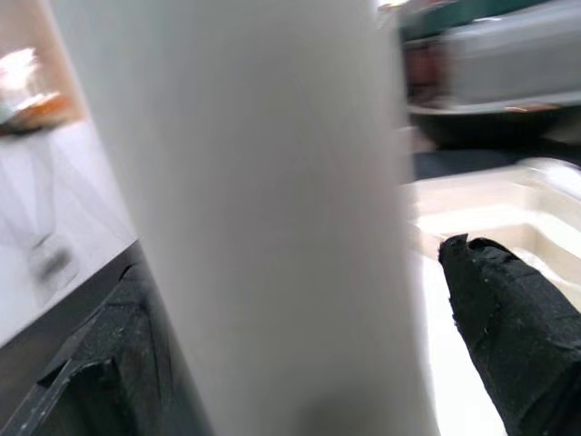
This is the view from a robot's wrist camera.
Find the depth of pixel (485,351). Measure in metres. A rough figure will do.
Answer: 0.07 m
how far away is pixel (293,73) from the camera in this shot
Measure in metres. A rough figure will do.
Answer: 0.05 m
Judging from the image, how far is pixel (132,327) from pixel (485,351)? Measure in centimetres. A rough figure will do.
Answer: 7 cm
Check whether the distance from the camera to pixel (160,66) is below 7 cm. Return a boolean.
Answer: True
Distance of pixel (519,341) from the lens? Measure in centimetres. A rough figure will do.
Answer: 6 cm
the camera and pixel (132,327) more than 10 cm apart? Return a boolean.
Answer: False
